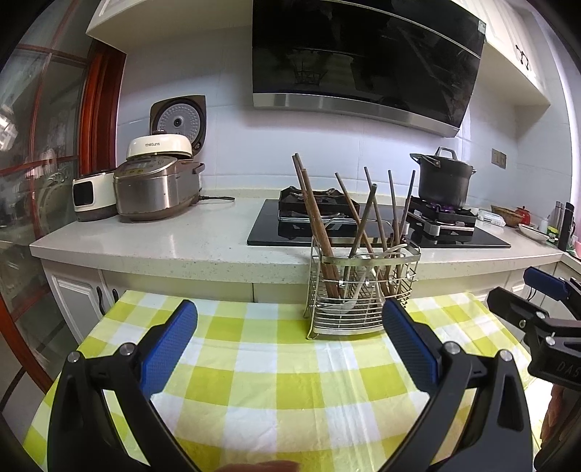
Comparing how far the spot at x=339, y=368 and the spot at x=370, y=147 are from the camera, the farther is the spot at x=370, y=147.
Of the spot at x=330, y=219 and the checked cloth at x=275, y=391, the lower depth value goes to the checked cloth at x=275, y=391.
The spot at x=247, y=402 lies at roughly two hundred ten millimetres from the camera.
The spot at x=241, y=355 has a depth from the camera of two hundred eighty-five millimetres.
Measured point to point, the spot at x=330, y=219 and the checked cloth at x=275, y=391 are four hundred twenty-eight millimetres apart.
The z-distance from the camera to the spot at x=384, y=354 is two hundred eighty-five millimetres.
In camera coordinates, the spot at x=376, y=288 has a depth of two hundred ninety-one millimetres.
